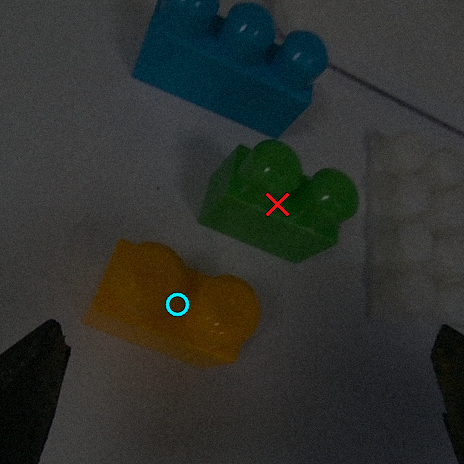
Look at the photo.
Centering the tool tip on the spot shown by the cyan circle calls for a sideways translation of 2.0 cm to the left.
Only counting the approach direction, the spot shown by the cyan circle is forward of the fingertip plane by 5.9 cm.
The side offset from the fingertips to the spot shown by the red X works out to 2.6 cm to the right.
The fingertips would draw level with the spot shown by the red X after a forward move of 11.9 cm.
